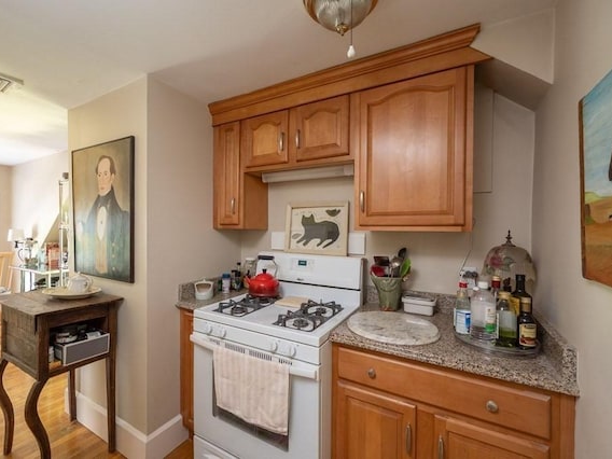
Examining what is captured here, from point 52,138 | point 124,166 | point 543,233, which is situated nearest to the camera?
point 543,233

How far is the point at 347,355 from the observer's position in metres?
1.32

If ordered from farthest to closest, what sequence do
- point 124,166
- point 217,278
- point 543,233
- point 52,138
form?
point 52,138, point 217,278, point 124,166, point 543,233

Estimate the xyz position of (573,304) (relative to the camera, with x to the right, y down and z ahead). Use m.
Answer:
(0.90, 0.25, 1.00)

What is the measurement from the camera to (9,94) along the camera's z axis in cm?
182

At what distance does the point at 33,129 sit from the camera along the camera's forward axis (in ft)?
8.34

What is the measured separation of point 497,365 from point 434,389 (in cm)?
25

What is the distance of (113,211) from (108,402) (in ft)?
3.89

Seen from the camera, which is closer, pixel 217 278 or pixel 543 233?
pixel 543 233

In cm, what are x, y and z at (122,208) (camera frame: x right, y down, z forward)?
(-116, -13, 172)

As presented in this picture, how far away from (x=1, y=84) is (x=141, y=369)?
6.49 feet

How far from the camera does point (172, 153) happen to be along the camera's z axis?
1.79 m

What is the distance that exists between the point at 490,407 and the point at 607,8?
1.27m

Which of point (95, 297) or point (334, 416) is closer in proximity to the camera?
point (334, 416)

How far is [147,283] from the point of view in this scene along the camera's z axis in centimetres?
164

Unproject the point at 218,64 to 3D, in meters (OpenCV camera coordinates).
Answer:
(-0.49, -0.92, 1.54)

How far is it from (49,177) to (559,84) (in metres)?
5.07

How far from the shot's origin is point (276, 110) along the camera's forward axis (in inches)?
71.8

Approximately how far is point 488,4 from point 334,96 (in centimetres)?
74

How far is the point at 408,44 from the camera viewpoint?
1394mm

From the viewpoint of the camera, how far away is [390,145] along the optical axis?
1489mm

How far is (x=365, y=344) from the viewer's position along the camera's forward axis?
1.25m

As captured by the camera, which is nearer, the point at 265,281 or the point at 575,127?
the point at 575,127
